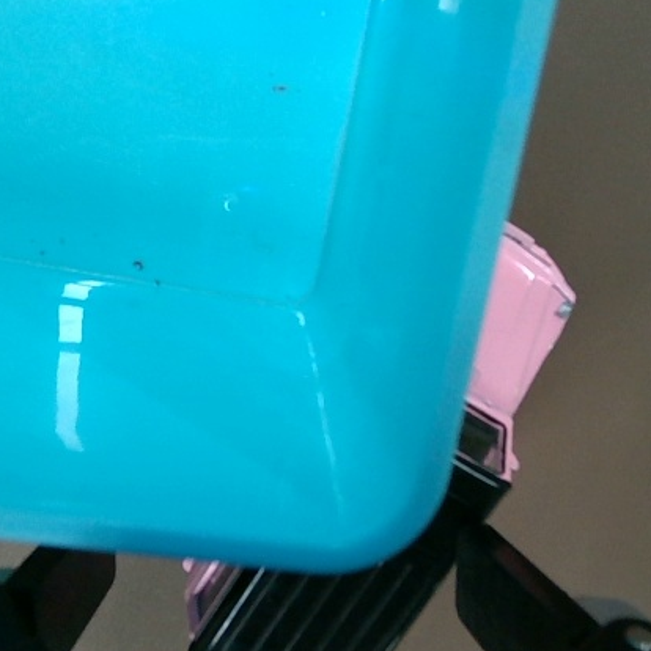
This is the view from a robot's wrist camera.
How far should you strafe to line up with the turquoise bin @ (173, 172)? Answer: Left by 3.1 cm
